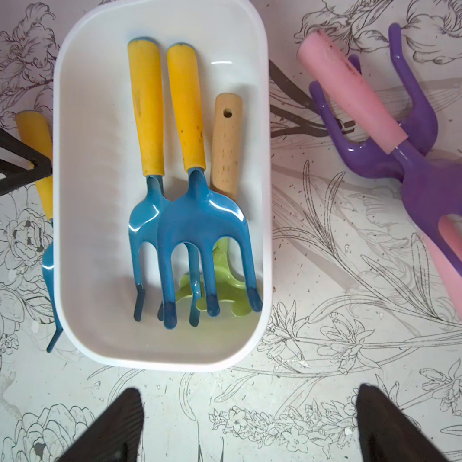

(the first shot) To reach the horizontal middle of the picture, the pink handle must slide left.
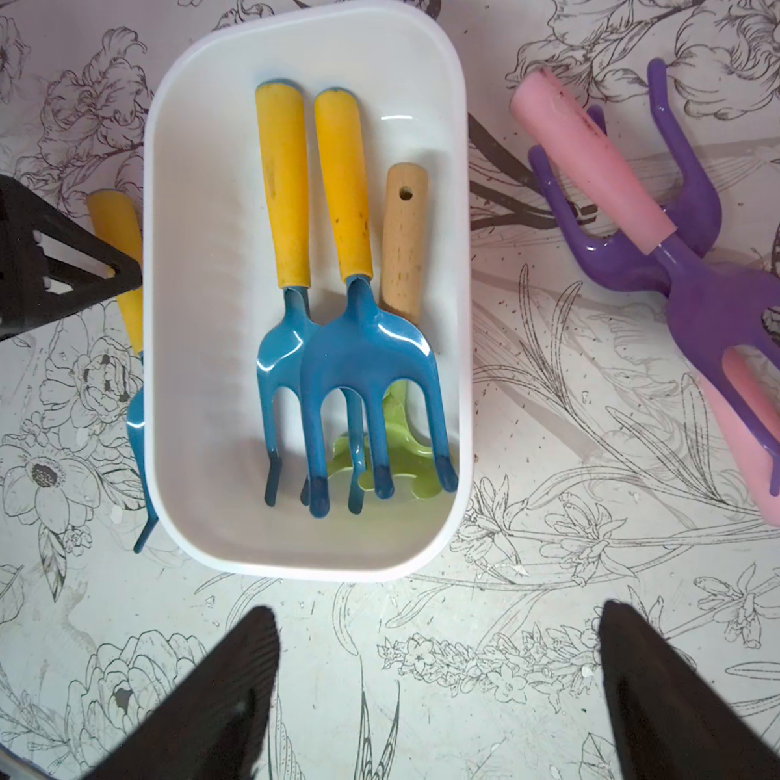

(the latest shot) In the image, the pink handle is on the right.
